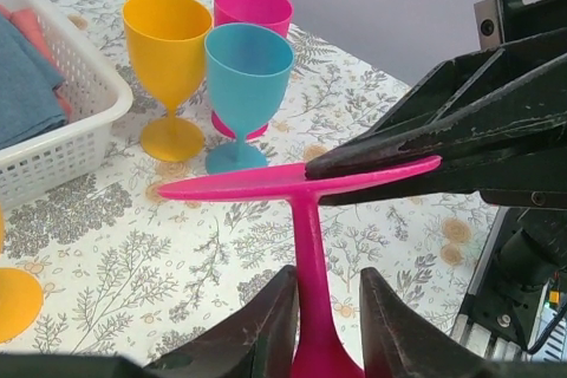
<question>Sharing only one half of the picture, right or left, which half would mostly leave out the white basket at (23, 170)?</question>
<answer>Right.</answer>
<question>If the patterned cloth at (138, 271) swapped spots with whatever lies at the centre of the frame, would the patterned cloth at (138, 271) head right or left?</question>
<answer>Right.</answer>
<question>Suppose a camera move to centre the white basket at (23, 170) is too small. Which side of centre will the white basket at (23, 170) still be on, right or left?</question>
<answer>Left.</answer>
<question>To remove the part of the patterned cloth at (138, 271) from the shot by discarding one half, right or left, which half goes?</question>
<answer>Left.</answer>
